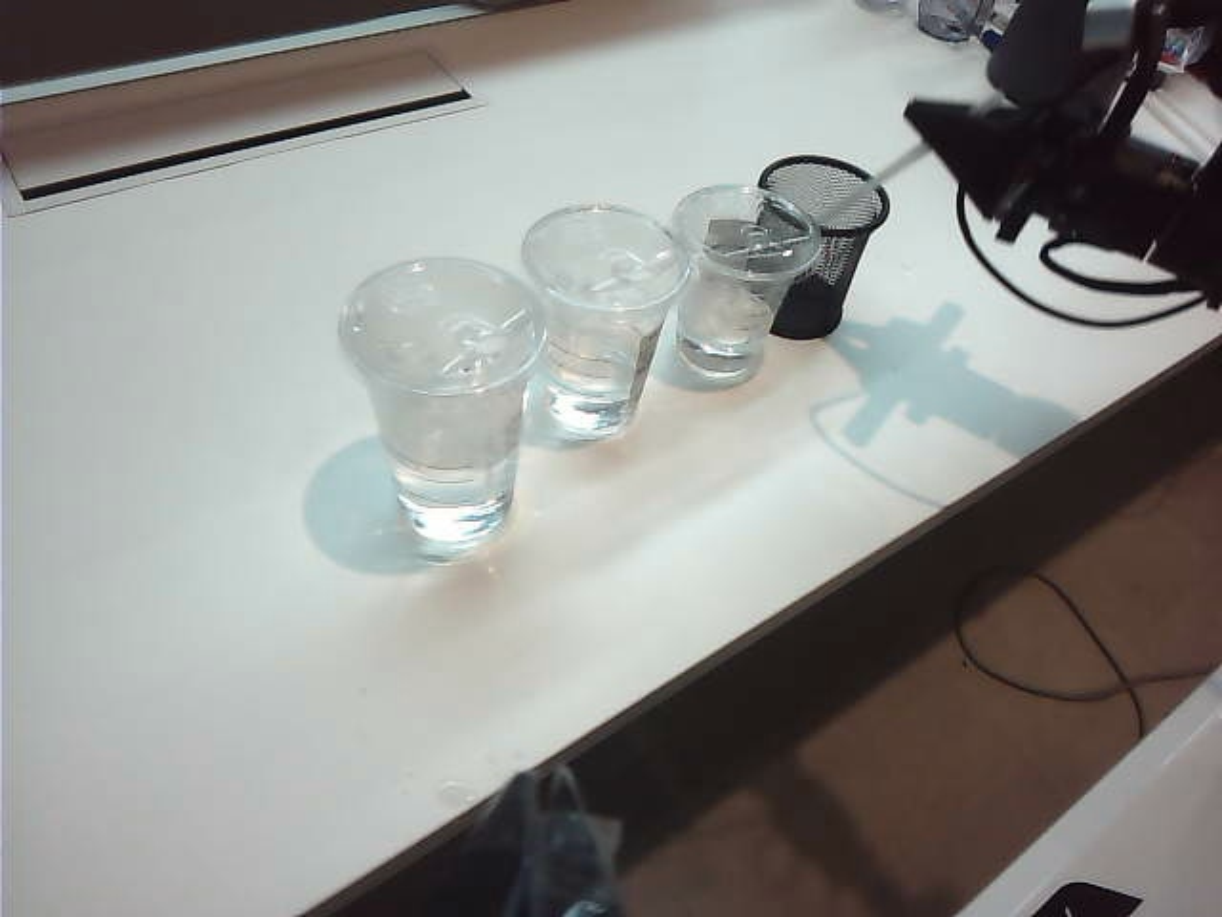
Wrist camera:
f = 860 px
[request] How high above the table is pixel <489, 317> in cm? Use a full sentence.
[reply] Measured up from the table, pixel <489, 317> is at 15.1 centimeters.
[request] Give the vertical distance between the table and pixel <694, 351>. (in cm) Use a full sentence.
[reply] Measured up from the table, pixel <694, 351> is at 2.1 centimeters.
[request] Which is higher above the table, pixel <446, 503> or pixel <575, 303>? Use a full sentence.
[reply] Of pixel <446, 503> and pixel <575, 303>, pixel <575, 303> is higher.
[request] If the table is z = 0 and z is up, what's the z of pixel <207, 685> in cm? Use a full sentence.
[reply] Relative to the table, the height of pixel <207, 685> is 0.0 centimeters.
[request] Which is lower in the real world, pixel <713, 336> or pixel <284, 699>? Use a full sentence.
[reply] The one that's lower is pixel <284, 699>.
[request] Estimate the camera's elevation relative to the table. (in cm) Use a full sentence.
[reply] The camera is 43.2 centimeters above the table.
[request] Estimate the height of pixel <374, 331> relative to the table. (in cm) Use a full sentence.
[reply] Relative to the table, the height of pixel <374, 331> is 15.0 centimeters.
